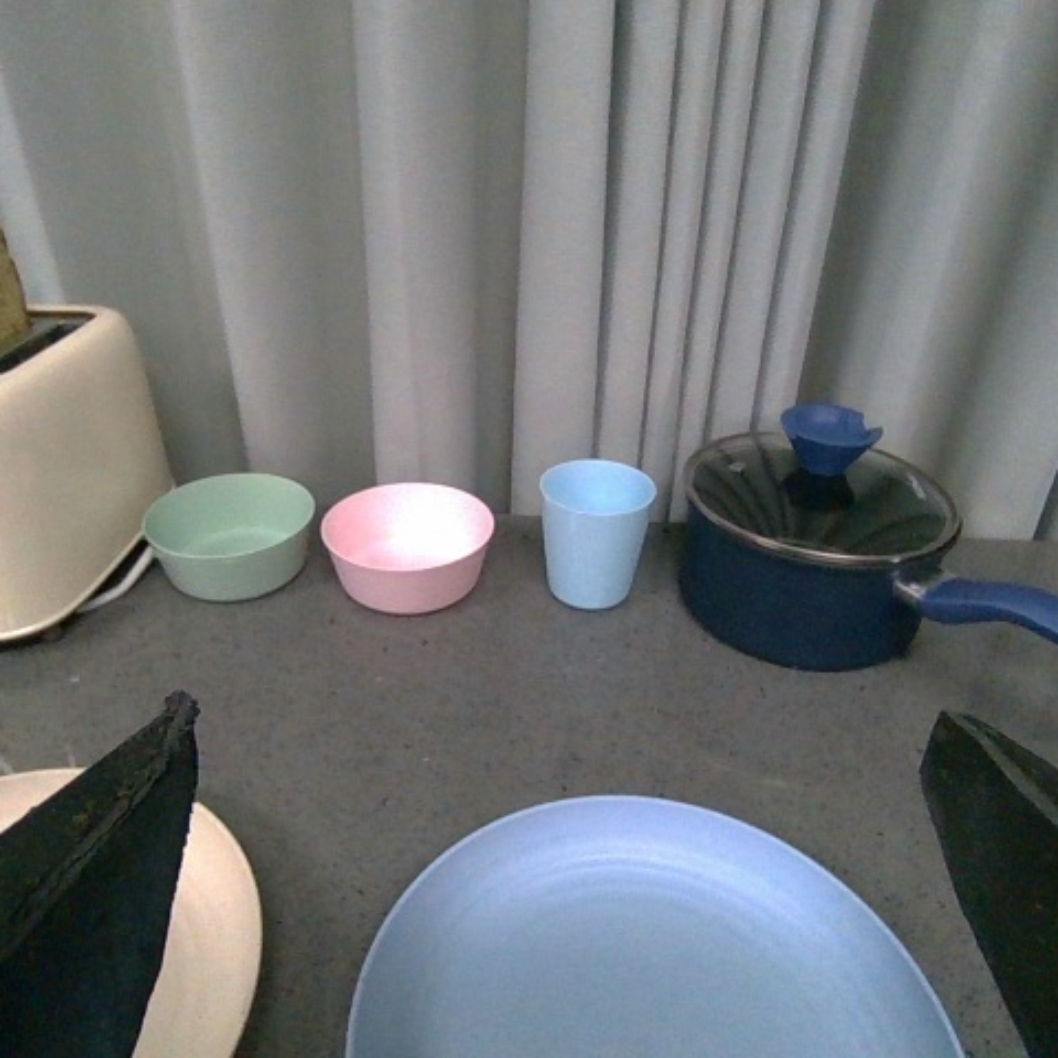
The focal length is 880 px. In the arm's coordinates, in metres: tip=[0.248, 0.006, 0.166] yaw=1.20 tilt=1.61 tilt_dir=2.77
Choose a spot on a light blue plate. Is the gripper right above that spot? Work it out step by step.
Light blue plate: at (596, 926)
Spot straight below the gripper: below the picture
Error right in the picture ~ 0.034 m
Error up in the picture ~ 0.178 m
Picture right, in the arm's axes = (cos(yaw), sin(yaw)) = (cos(1.20), sin(1.20)) = (0.362, 0.932)
Picture up, in the arm's axes = (-sin(yaw), cos(yaw)) = (-0.932, 0.362)
Move = error right * picture right + error up * picture up = 0.034 * (0.362, 0.932) + 0.178 * (-0.932, 0.362) = (-0.154, 0.096) m
Target = tip + move = (0.248, 0.006) + (-0.154, 0.096) = (0.094, 0.102) m
Distance to move = sqrt((-0.154)**2 + 0.096**2) = 0.181 m
Lined up (within 0.02 m)? 0.181 >= 0.02, so no
